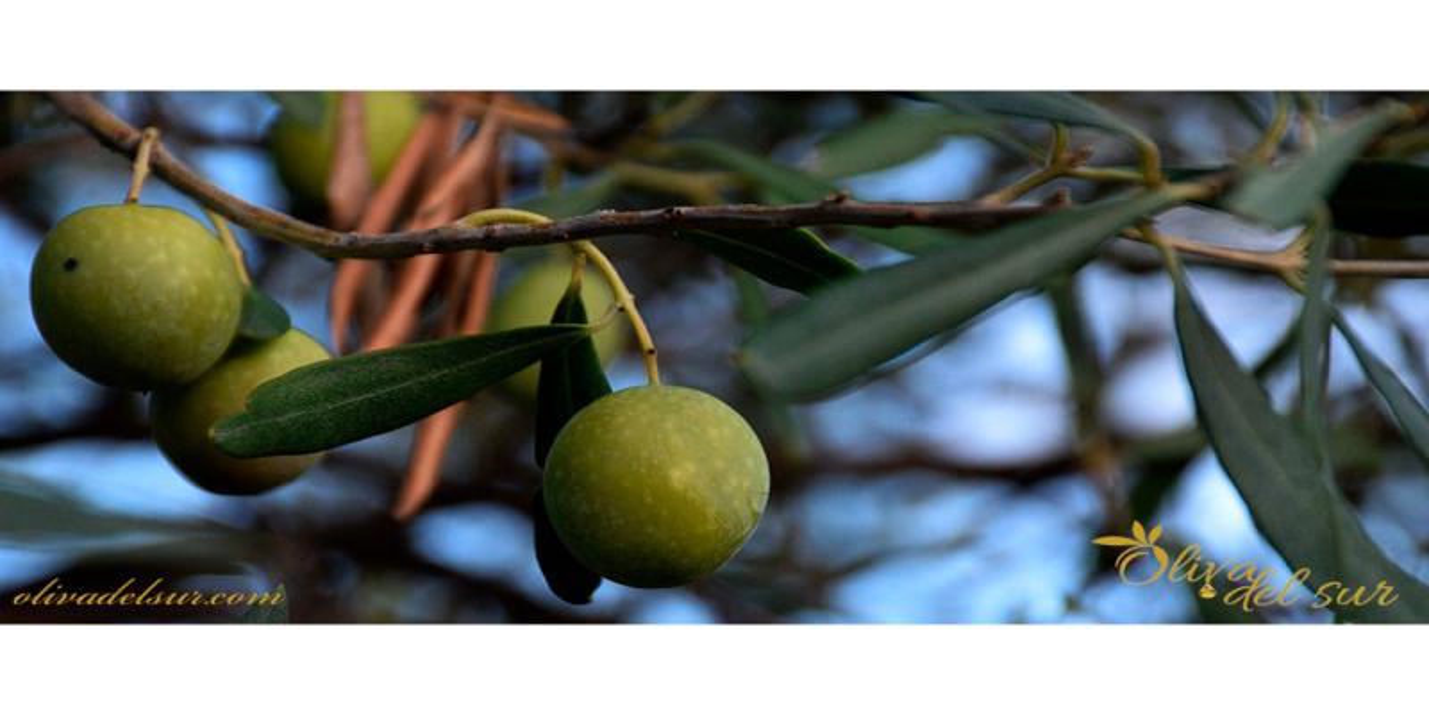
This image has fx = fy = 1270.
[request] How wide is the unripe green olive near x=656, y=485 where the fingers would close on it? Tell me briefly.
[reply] About 2.0 centimetres.
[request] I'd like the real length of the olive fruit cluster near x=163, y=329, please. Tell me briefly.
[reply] Looks like 3.8 centimetres.
